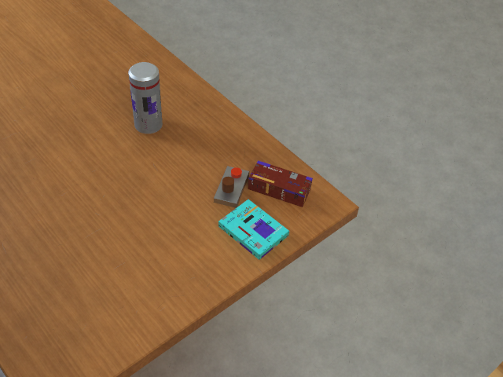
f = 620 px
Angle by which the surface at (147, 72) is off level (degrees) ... 1
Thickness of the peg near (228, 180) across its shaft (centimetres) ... 2.1
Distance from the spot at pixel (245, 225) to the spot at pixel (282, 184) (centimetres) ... 10.1
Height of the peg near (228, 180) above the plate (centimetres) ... 2.0
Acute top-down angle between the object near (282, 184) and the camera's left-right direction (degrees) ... 22
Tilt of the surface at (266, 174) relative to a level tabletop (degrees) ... 0
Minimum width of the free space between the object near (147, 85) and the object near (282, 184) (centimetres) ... 21.0
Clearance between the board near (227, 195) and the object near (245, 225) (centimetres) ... 0.8
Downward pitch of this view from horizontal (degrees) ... 48
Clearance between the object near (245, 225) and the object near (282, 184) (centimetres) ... 3.2
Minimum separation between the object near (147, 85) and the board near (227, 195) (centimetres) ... 16.2
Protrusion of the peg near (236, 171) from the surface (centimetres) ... 0.7
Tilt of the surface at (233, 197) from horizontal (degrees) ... 1
